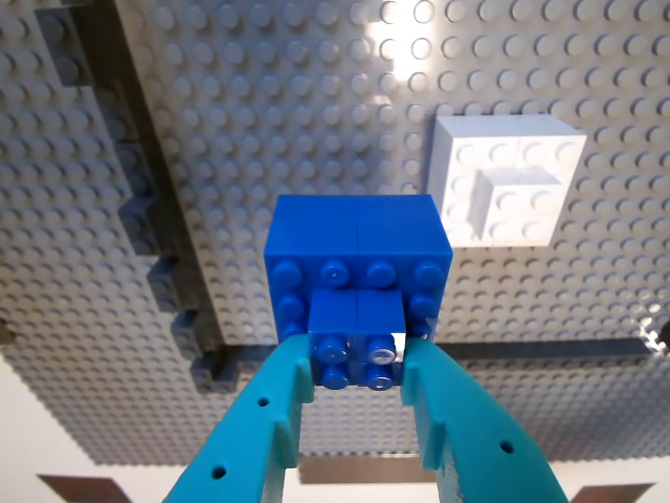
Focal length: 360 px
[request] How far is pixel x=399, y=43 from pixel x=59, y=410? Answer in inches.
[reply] The distance is about 9.0 inches.
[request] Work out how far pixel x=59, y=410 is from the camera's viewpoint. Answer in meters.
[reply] Roughly 0.189 meters.
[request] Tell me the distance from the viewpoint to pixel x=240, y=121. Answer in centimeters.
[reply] The depth is 9.9 centimeters.
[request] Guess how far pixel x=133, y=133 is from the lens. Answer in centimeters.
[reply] Somewhere near 9.4 centimeters.
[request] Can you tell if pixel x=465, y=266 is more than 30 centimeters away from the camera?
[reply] No
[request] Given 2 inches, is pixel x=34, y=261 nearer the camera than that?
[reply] No
